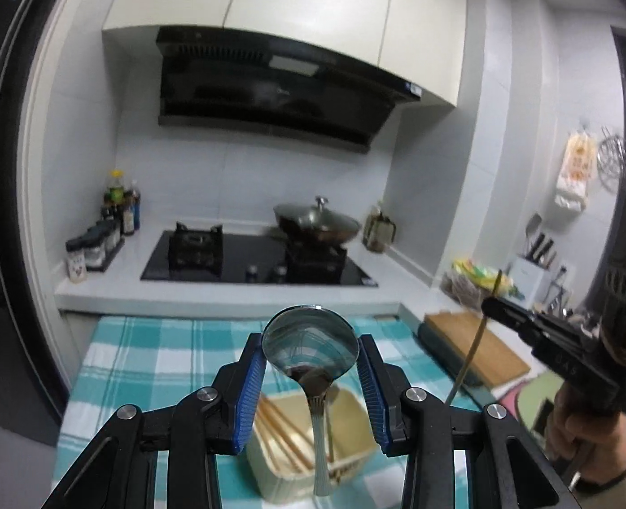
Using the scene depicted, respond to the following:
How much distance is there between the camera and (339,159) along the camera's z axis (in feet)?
3.96

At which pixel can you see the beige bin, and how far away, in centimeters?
[357,467], 29.1 centimeters

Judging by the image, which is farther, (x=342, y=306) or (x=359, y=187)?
(x=359, y=187)

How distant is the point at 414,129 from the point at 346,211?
0.52 m

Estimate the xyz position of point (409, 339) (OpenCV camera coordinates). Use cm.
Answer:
(28.3, 24.5, 74.9)

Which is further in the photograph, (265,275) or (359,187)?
(359,187)

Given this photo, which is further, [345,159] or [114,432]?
[345,159]

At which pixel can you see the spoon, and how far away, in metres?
(309, 345), 0.109 metres

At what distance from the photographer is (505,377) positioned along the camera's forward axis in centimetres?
50.3

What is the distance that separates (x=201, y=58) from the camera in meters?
0.68

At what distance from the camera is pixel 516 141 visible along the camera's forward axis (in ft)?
2.62

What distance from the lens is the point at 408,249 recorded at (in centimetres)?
115.9

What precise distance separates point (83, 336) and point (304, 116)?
1.04 m

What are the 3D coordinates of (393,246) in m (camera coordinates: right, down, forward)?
(0.377, -0.039, 1.258)

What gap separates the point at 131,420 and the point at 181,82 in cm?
100.1

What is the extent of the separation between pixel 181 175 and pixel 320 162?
23.51 inches

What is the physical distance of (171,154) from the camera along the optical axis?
0.96m

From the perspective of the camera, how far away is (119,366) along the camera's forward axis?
16.93 inches

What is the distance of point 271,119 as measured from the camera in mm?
963
